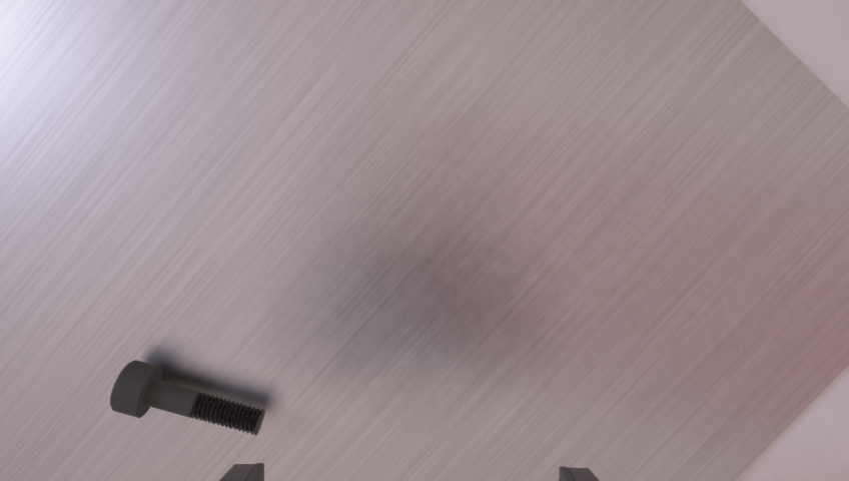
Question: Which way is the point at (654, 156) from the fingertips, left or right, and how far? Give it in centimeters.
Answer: 7.2 cm right

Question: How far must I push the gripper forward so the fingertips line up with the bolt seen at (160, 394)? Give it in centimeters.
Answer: 3.1 cm

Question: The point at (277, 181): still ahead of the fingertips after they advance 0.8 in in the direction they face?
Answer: yes

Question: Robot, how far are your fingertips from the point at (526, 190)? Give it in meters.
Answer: 0.086 m

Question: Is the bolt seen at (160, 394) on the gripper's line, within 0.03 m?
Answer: no

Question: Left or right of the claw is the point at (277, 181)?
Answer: left

